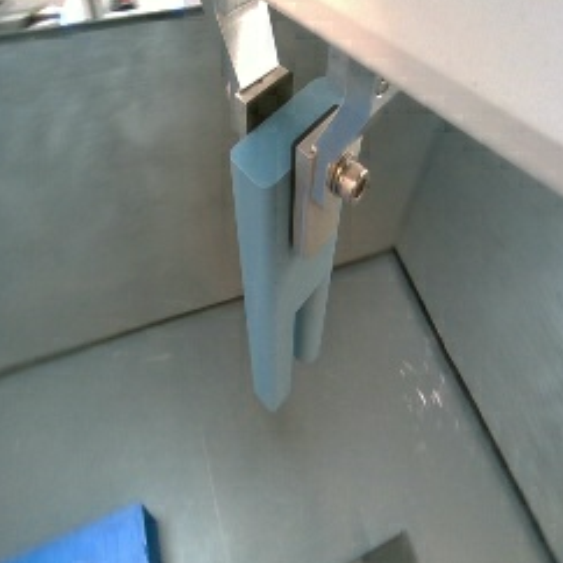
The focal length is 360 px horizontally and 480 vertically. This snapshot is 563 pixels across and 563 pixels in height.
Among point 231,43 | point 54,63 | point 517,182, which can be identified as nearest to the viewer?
point 231,43

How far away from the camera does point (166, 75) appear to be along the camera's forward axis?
327mm

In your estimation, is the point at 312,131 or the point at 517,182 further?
the point at 517,182

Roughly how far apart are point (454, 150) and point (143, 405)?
0.383 m

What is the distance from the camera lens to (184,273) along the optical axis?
361mm

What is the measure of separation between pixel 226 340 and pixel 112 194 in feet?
0.494

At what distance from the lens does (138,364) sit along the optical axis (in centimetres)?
34.8

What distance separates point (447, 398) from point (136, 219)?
1.075ft

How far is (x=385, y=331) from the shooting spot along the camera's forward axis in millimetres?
386

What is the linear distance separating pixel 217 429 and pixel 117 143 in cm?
21.5

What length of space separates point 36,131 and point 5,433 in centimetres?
20.0

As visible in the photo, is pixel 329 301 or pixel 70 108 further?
pixel 329 301

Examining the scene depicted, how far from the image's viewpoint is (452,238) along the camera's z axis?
390 millimetres

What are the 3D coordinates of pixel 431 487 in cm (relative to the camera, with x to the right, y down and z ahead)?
(13.1, 13.5, 32.0)

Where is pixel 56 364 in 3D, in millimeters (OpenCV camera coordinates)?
(-216, 60, 340)

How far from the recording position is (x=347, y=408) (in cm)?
34.5

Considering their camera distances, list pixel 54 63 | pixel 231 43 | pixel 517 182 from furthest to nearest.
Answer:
pixel 517 182
pixel 54 63
pixel 231 43

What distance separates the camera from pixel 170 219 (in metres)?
0.348

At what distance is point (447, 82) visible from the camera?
0.219 ft

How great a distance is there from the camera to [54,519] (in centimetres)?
28.3

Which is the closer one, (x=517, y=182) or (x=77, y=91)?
(x=77, y=91)

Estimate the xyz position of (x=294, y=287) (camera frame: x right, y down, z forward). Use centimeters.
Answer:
(0.6, 0.2, 17.6)

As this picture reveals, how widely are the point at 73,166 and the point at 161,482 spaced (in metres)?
0.222
